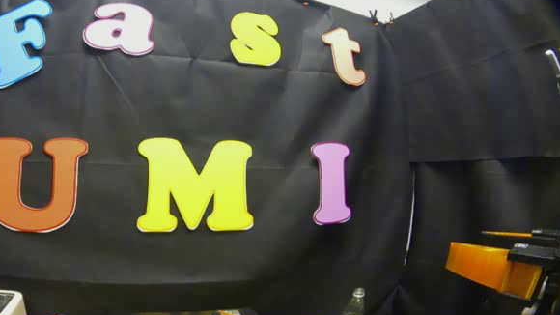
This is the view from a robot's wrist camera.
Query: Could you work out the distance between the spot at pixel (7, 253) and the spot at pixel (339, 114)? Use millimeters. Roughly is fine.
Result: ~1139 mm
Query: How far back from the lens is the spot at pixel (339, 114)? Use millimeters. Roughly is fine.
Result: ~1070 mm
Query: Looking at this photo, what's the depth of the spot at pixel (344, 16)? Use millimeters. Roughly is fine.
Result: ~1195 mm
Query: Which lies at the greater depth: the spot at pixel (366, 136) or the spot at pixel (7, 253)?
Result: the spot at pixel (366, 136)
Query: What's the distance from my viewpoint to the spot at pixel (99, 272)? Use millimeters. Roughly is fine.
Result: ~632 mm
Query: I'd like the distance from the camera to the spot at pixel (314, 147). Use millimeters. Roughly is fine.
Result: ~976 mm
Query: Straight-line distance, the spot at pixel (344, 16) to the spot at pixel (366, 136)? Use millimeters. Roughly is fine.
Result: ~584 mm
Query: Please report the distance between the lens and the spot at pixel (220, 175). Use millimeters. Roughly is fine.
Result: ~835 mm
